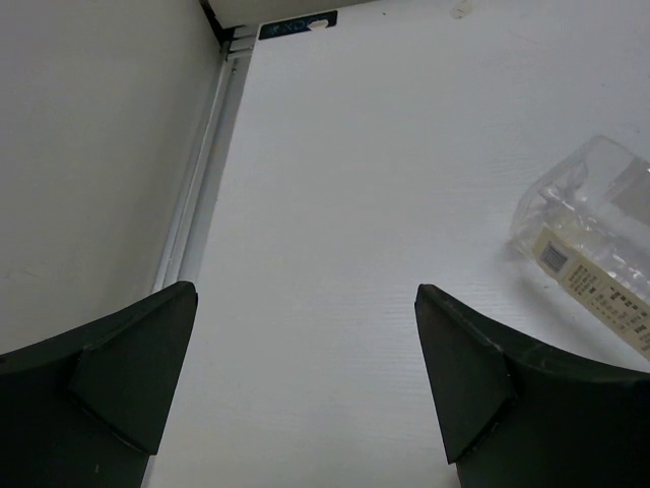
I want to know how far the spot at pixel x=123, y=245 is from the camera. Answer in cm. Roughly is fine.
41
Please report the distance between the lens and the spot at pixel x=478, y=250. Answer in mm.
328
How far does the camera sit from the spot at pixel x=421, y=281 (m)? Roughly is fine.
0.33
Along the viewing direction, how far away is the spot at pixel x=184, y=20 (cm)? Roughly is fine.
52
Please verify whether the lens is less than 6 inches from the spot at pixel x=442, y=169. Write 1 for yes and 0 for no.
0
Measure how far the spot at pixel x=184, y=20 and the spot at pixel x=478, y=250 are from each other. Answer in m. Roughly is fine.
0.47
